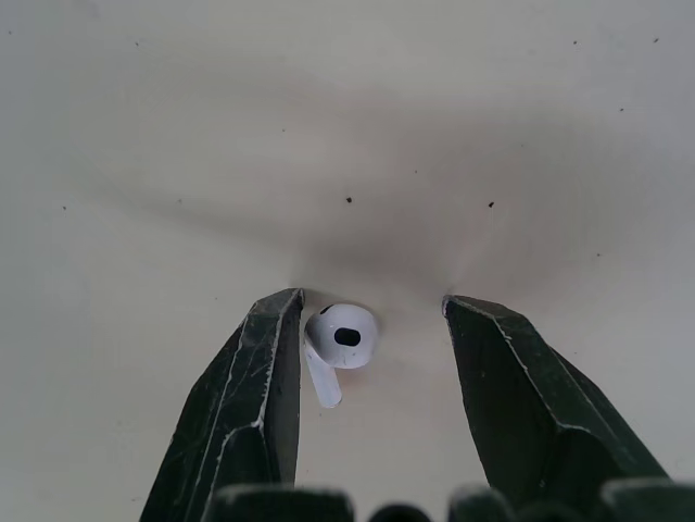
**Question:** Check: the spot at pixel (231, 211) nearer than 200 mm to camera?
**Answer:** Yes.

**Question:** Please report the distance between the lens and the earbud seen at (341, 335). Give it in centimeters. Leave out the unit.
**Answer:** 10.5

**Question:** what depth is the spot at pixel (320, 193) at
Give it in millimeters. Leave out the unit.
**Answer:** 98

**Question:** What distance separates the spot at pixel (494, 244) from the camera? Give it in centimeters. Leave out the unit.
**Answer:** 10.1

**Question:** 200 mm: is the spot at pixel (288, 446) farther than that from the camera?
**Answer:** No.

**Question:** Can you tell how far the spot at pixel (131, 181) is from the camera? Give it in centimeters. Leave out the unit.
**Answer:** 9.8

